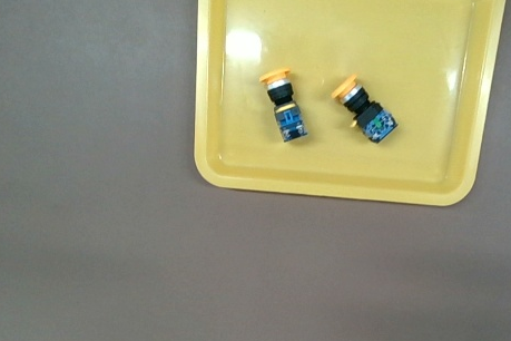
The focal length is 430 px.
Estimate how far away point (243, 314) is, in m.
0.586
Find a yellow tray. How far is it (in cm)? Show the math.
Location: (414, 28)
Opposite edges: (197, 77), (490, 85)
Apparent size = √((490 - 197)² + (85 - 77)²) = 293 px
Real size ≈ 33.7 cm
Depth = focal length · real size / apparent size = 430 · 33.7 / 293 = 49.5 cm
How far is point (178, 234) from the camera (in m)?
0.563
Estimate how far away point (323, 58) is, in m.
0.509
